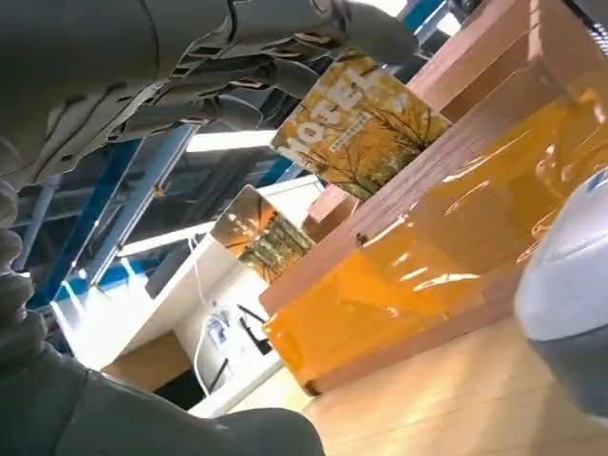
(1) Is point (x=457, y=178) more than 70 millimetres from where the picture was taken? True or false?
Solution: True
(2) the depth at point (x=505, y=150)? Use a full sentence.
Solution: Looking through the camera, point (x=505, y=150) is about 134 millimetres away.
(3) Please report the distance between the lens and point (x=249, y=202). Use a full sentence.
Solution: In camera coordinates, point (x=249, y=202) has a depth of 211 millimetres.
(4) what depth is point (x=467, y=169) at
Use a full sentence.
Solution: Point (x=467, y=169) appears at a camera distance of 143 millimetres.
(5) which one is more distant point (x=370, y=353) or point (x=346, y=143)
Use a full sentence.
Solution: In this photo, of point (x=370, y=353) and point (x=346, y=143), the more distant one is point (x=370, y=353).
(6) Is point (x=358, y=188) at less than 350 millimetres from the camera? True or false?
Solution: True
